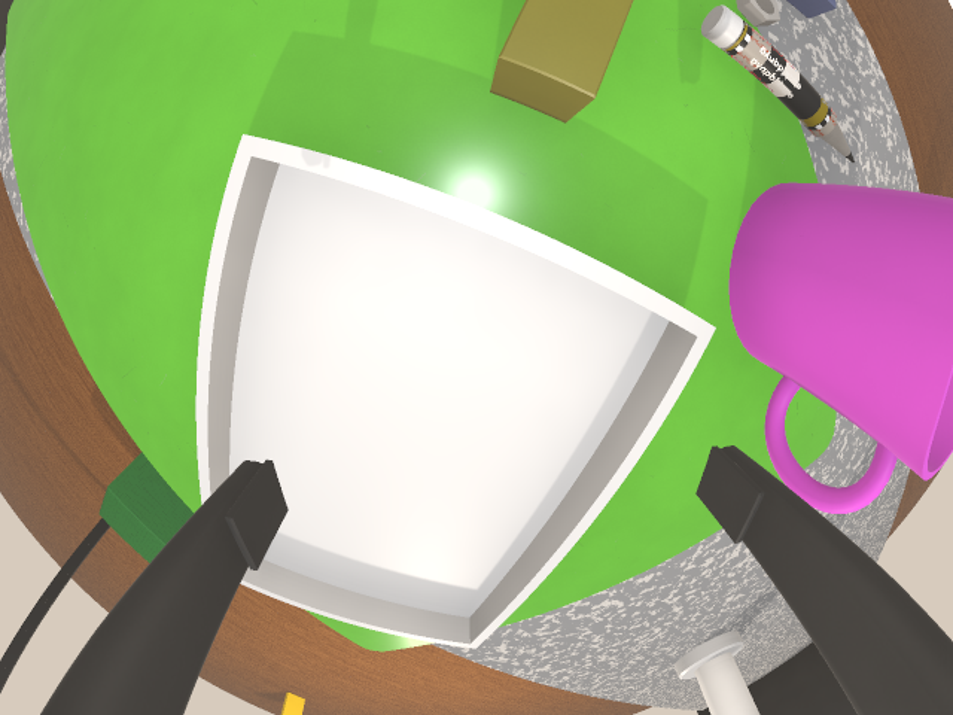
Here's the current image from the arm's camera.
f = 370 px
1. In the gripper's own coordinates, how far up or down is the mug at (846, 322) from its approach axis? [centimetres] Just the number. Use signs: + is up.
4.3
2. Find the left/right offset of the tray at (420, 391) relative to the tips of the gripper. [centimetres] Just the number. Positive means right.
-2.5
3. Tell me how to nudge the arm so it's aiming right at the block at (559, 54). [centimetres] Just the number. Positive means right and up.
[1.7, 10.8]
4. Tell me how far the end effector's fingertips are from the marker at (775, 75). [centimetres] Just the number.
18.5
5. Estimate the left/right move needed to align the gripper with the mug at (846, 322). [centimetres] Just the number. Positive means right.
10.3
